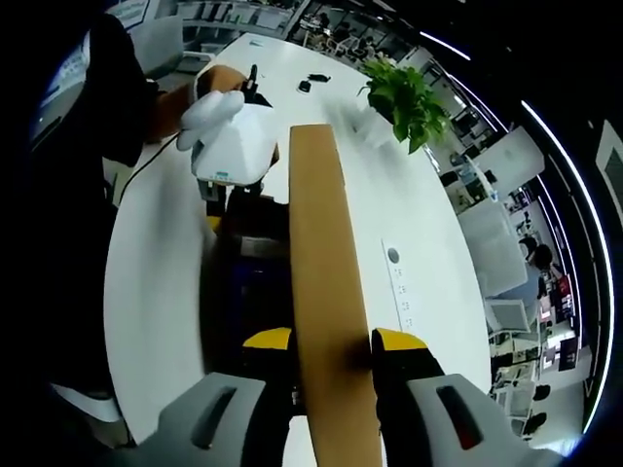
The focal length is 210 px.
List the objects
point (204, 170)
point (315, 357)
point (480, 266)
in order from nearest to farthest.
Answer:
1. point (315, 357)
2. point (204, 170)
3. point (480, 266)

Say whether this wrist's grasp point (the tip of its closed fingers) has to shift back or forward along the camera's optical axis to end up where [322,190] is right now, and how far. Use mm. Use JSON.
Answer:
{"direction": "forward", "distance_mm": 26}

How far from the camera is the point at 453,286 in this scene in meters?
0.59

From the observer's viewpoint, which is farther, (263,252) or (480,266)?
(480,266)

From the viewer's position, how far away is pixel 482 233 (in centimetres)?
85.1

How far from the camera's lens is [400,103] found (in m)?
0.50

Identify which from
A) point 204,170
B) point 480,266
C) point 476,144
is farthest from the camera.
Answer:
point 476,144

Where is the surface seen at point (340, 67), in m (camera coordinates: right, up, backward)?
(0.103, 1.215, -1.093)

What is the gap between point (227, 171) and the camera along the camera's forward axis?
143mm

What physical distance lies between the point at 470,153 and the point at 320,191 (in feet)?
19.19

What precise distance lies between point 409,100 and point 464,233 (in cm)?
76.7

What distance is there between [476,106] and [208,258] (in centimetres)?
671.5

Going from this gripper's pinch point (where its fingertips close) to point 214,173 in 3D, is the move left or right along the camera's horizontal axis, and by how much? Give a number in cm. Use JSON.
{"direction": "left", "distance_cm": 9.9}

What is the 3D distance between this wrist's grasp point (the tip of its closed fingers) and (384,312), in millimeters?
315

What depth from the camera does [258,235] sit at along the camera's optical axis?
27.9 cm

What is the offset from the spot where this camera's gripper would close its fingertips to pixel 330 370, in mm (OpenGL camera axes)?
(-9, -16, 34)

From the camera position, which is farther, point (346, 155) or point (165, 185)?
point (346, 155)

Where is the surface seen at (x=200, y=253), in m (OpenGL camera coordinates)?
(-0.197, -0.025, -0.280)

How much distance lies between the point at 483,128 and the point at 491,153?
2.853 ft

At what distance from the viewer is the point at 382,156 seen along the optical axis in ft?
2.24

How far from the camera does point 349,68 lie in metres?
1.20

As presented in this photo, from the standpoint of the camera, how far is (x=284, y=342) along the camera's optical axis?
0.09 meters

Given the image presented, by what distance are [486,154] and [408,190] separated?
5.15 meters

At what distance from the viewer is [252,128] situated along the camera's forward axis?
5.47 inches

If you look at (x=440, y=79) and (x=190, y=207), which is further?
(x=440, y=79)

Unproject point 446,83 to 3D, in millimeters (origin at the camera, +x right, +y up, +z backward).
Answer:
(3701, 4756, -4135)

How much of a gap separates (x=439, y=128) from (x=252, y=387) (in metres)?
0.71
